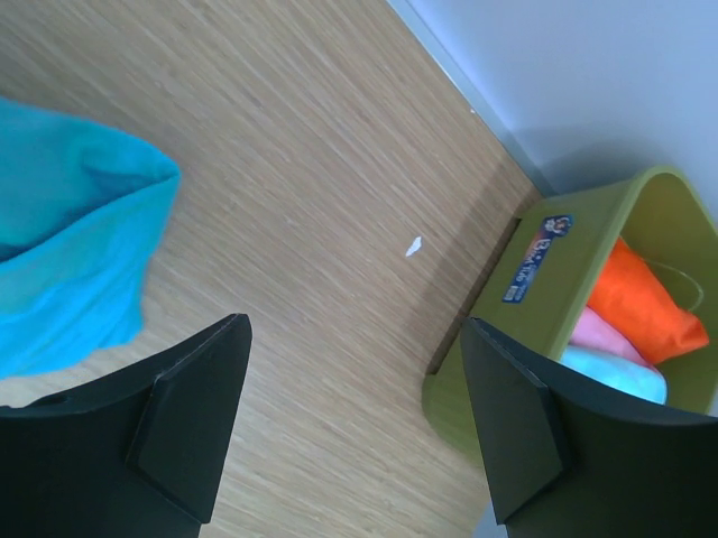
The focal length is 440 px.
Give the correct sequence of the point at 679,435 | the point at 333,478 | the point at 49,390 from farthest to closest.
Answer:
1. the point at 333,478
2. the point at 49,390
3. the point at 679,435

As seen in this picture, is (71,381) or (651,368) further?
(651,368)

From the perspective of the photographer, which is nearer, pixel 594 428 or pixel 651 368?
pixel 594 428

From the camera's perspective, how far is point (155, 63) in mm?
369

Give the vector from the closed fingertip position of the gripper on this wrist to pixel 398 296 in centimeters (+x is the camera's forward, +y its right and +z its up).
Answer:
(34.5, 4.6, -1.3)

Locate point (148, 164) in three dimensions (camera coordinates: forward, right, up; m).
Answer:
(0.336, -0.163, 0.081)

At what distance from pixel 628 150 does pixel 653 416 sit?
54.8 cm

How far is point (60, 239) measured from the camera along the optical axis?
30.4cm

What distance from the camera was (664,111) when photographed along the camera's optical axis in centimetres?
44.7

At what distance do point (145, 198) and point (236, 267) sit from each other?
10.2cm

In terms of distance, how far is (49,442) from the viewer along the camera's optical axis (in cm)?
5.4

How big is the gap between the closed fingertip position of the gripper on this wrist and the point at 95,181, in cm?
27.2

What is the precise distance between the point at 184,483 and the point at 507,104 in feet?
1.882

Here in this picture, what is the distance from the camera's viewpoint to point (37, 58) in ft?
1.084

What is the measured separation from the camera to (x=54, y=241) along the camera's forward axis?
11.87 inches

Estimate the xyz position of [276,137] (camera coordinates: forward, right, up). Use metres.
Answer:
(0.422, -0.081, 0.126)

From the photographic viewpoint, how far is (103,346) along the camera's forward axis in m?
0.352

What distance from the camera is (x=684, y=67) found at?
1.322ft

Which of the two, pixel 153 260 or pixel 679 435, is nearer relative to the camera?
pixel 679 435

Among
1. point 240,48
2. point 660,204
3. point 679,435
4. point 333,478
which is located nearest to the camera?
point 679,435

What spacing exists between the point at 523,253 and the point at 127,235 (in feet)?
1.313

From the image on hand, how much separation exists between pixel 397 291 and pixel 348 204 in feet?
0.370

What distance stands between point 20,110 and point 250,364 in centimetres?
26.6

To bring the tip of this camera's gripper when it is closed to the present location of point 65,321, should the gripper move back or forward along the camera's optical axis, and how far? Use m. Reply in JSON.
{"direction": "forward", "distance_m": 0.174}

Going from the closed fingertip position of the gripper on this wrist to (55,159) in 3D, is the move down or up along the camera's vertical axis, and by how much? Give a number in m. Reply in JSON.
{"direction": "up", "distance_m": 0.095}

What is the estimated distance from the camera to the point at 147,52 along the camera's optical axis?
1.200 feet

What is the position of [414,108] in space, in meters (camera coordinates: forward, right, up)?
(0.497, 0.061, 0.182)
